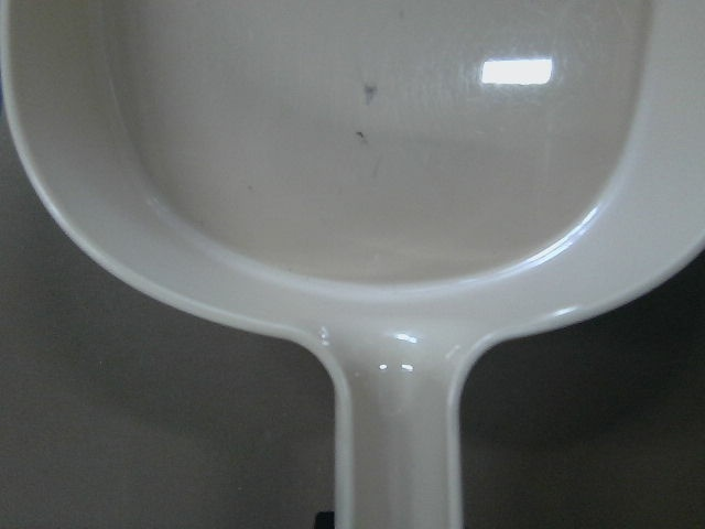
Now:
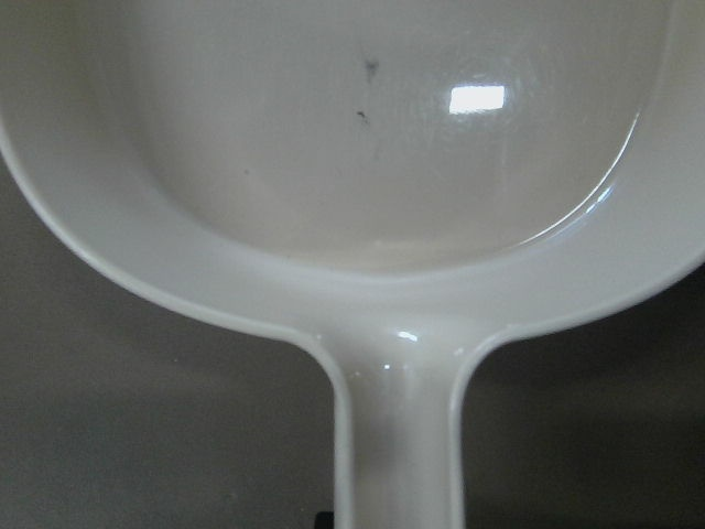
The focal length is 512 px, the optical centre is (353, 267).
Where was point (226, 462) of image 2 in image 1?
[259, 392]
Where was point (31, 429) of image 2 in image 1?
[71, 357]
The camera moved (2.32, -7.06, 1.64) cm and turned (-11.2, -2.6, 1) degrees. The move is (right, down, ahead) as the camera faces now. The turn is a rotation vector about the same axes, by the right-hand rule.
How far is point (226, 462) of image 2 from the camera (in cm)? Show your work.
Same point in image 1: (259, 392)
Lens distortion: small
Corrected for the turn = (259, 392) rotated by (11.2, 2.6, -1) degrees = (286, 290)
Shift in y = 290 - 462 = -172 px
Pixels from centre = 290 - 267 = 23 px
Depth = (focal length · move down - pixels from centre · move ahead) / shift = (512 · (-7.06) - 23 · 1.64) / (-172) = (-3614.72 - 37.72) / (-172) = -3652.44 / (-172) = 21.2 cm
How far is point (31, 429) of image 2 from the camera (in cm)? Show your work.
Same point in image 1: (71, 357)
Lens distortion: small
Corrected for the turn = (71, 357) rotated by (11.2, 2.6, -1) degrees = (105, 260)
Shift in y = 260 - 429 = -169 px
Pixels from centre = 260 - 267 = -7 px
Depth = (focal length · move down - pixels from centre · move ahead) / shift = (512 · (-7.06) - (-7) · 1.64) / (-169) = (-3614.72 - (-11.48)) / (-169) = -3603.24 / (-169) = 21.3 cm
